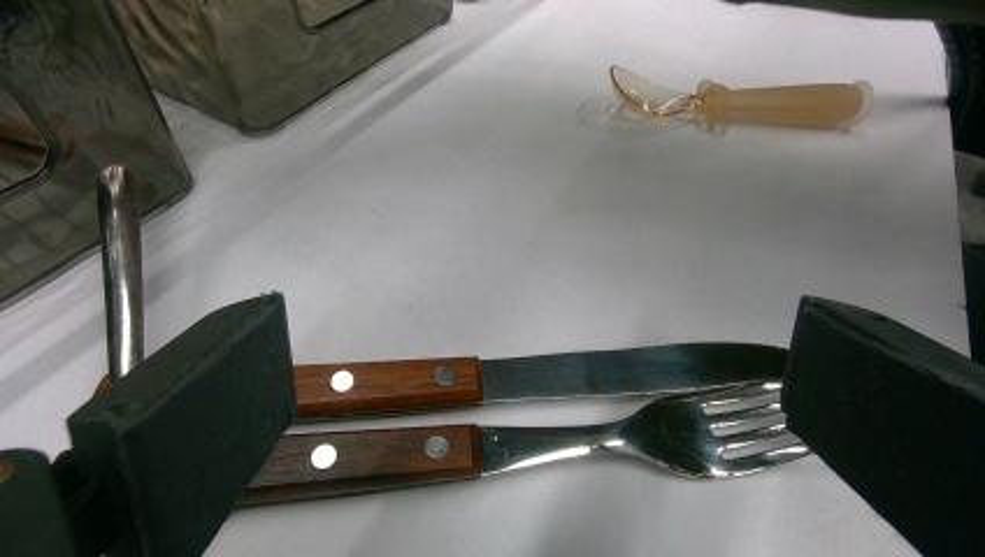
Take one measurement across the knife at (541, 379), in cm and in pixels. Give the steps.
Real size ≈ 1.2 cm
Opposite edges: (540, 356), (542, 398)
Size in the image = √((542 − 540)² + (398 − 356)²) = 42 px
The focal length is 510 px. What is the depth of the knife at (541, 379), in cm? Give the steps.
Distance from the camera = focal length × real size ÷ size in the image = 510 × 1.2 ÷ 42 = 14.6 cm
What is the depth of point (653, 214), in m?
0.20
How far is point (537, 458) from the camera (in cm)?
12.8
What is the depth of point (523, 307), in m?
0.17
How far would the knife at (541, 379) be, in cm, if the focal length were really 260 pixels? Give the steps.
Distance from the camera = focal length × real size ÷ size in the image = 260 × 1.2 ÷ 42 = 7.4 cm
